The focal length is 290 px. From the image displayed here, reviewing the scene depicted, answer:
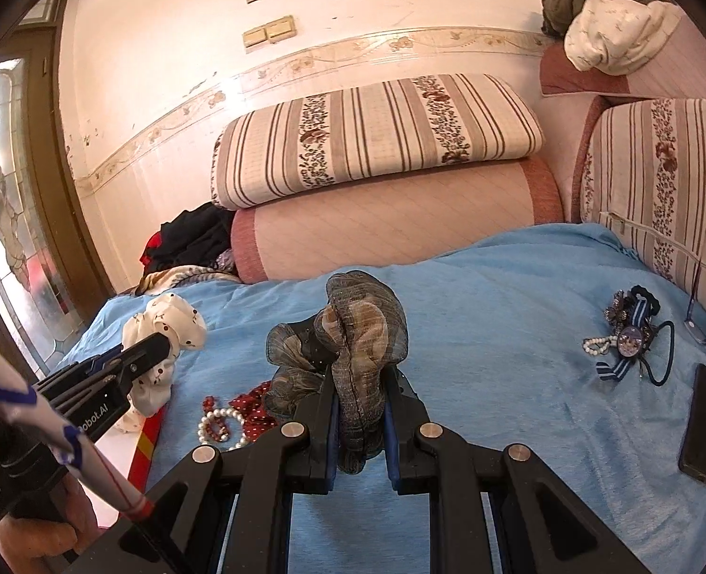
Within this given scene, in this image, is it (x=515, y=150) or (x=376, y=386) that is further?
(x=515, y=150)

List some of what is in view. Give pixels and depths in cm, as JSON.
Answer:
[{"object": "red dotted scrunchie", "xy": [248, 406], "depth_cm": 27.5}, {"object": "cherry scrunchie", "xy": [172, 326], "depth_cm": 16.4}, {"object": "grey-brown sheer scrunchie", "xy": [356, 330], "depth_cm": 10.4}]

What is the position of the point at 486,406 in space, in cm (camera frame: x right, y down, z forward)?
(13.0, 11.6, 24.4)

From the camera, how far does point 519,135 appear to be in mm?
458

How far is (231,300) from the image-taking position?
59.0 centimetres

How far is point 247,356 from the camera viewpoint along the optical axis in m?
0.397

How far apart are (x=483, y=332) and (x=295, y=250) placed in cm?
43.6

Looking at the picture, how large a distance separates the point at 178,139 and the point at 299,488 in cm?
110.8

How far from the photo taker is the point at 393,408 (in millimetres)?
86

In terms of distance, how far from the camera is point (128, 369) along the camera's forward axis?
4.98 inches

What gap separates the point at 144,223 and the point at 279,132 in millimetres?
797

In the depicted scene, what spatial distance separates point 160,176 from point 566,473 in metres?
1.280

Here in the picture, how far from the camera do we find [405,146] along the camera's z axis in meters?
0.502

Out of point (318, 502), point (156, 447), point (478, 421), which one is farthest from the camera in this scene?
point (156, 447)

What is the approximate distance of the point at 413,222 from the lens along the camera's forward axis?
1.900 feet

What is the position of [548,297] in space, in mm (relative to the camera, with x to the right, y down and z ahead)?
(280, 13, 347)

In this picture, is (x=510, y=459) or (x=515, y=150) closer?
(x=510, y=459)

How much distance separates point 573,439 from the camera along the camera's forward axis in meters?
0.172
